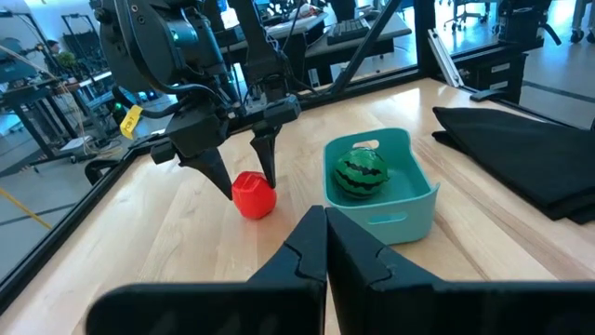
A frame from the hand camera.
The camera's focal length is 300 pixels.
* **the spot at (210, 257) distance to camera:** 34 centimetres.
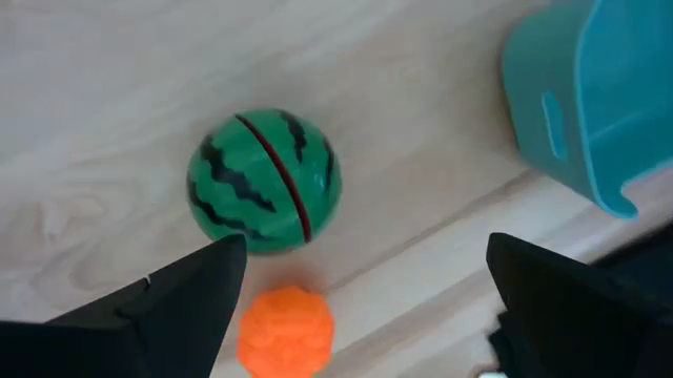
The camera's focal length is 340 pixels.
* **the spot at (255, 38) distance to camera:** 15 centimetres.
